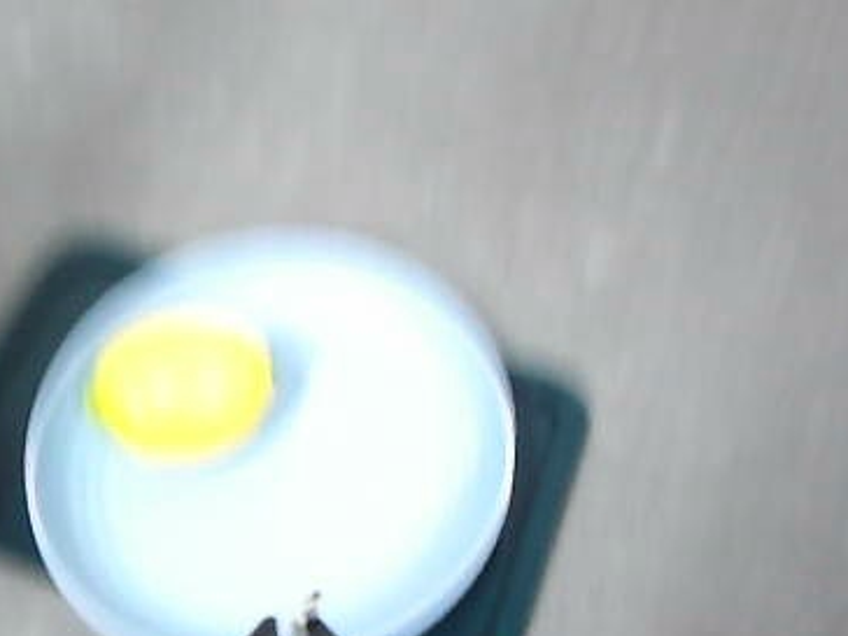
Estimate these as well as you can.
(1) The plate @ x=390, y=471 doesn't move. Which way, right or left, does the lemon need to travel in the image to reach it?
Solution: Right
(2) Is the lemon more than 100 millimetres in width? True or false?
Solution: False
